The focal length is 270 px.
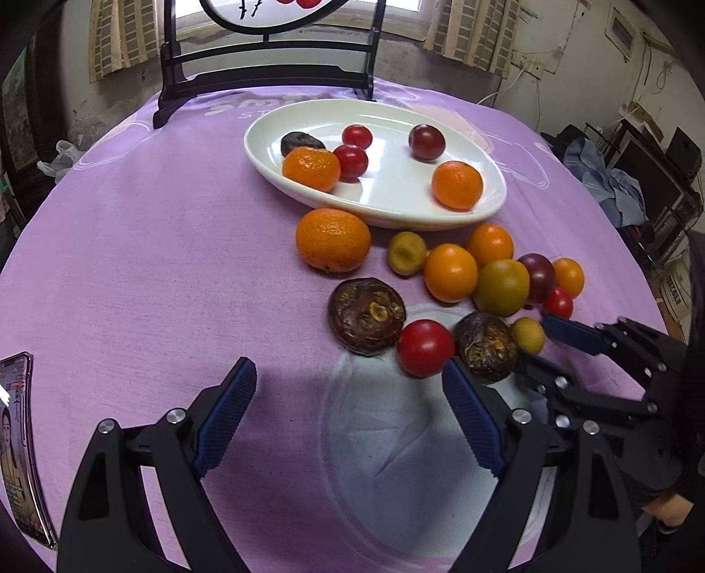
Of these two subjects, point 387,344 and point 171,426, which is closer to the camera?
point 171,426

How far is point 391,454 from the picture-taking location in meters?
0.115

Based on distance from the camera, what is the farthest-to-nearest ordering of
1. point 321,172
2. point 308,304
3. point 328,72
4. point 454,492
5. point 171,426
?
point 328,72 > point 321,172 > point 308,304 > point 454,492 > point 171,426

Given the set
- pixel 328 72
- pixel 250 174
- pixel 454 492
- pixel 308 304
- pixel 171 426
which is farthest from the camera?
pixel 328 72

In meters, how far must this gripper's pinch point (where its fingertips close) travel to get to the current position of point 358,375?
0.013

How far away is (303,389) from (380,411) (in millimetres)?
41

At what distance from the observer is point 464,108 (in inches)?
16.43

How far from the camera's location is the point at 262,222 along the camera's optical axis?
0.620ft

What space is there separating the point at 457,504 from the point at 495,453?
7.5cm

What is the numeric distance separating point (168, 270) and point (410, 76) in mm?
1102

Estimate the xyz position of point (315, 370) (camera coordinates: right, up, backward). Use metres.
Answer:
(-0.017, -0.041, -0.136)

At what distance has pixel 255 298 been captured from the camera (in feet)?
0.505

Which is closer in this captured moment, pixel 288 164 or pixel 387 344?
pixel 387 344

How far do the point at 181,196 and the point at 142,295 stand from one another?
10.3cm

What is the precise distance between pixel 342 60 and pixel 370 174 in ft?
2.962

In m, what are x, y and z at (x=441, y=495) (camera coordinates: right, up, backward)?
(0.047, -0.104, -0.102)

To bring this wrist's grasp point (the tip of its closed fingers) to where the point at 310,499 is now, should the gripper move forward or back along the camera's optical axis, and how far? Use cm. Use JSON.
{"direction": "back", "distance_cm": 3.3}

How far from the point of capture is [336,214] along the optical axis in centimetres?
14.8

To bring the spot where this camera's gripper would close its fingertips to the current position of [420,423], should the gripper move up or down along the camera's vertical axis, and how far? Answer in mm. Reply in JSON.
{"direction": "down", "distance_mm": 34}

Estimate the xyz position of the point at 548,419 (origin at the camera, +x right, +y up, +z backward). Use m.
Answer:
(0.100, -0.064, -0.096)

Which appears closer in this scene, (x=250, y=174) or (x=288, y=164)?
(x=288, y=164)

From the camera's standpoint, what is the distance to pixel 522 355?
0.135 m

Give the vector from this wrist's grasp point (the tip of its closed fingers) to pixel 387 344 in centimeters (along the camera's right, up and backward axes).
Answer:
(2.0, 0.8, -0.4)

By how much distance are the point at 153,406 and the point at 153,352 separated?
3.2cm

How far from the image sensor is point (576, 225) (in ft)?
0.852

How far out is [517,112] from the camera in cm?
85.0

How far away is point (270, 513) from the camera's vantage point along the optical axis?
9.0cm
